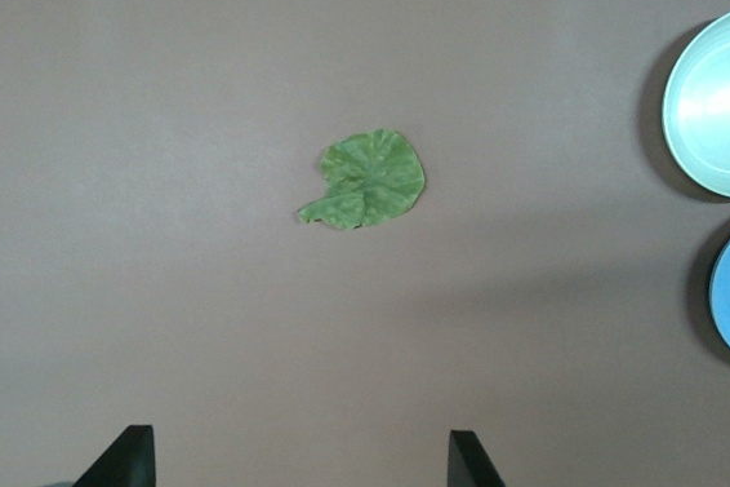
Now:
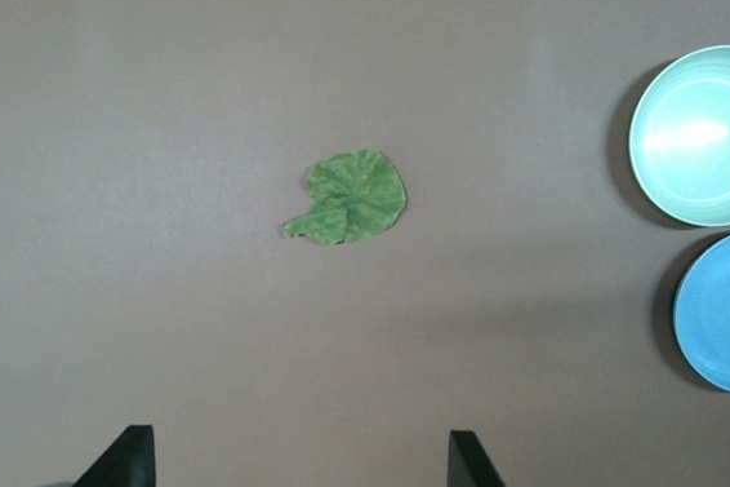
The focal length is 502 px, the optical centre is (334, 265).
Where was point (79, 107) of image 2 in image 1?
[86, 96]
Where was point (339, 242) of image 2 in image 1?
[357, 226]
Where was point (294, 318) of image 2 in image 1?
[313, 305]
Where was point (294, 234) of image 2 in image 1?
[310, 220]
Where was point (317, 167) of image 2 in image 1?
[332, 149]
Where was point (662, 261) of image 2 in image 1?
[697, 237]
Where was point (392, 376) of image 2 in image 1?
[415, 362]
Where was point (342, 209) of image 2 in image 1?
[359, 193]
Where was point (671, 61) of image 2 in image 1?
[710, 21]
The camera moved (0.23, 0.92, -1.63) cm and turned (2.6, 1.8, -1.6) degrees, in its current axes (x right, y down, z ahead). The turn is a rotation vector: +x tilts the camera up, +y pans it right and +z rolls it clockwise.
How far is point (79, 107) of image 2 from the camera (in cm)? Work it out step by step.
Same point in image 1: (86, 96)
Lens distortion: small
Corrected for the turn = (86, 96) rotated by (-2.6, -1.8, 1.6) degrees = (74, 111)
Parallax in x = 74 - 79 = -5 px, too small to triangulate
Estimated depth ~ 59.2 cm
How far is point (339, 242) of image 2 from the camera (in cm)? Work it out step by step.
Same point in image 1: (357, 226)
Lens distortion: small
Corrected for the turn = (357, 226) rotated by (-2.6, -1.8, 1.6) degrees = (342, 249)
Parallax in y = 249 - 242 = 7 px, too small to triangulate
Estimated depth ~ 59.4 cm
